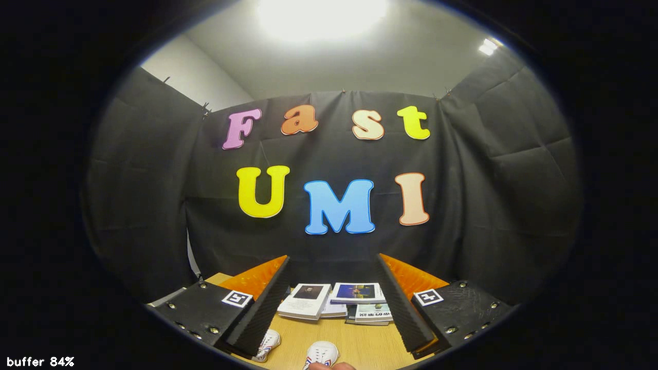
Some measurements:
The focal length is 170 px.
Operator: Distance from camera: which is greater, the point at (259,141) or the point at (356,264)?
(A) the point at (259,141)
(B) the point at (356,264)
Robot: A
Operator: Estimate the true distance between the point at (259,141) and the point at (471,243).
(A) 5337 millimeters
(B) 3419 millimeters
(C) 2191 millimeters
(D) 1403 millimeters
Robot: D
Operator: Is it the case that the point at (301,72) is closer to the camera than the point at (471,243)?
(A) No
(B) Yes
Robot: A
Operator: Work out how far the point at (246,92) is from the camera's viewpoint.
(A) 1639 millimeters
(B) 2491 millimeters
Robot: B
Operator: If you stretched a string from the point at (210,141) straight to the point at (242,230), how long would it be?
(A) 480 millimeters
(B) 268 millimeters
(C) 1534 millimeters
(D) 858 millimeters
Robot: D
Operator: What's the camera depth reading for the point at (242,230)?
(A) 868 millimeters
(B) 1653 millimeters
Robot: A
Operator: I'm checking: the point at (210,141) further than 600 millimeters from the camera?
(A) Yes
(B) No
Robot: A
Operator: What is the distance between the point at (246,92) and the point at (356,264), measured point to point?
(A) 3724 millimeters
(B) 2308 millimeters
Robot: A
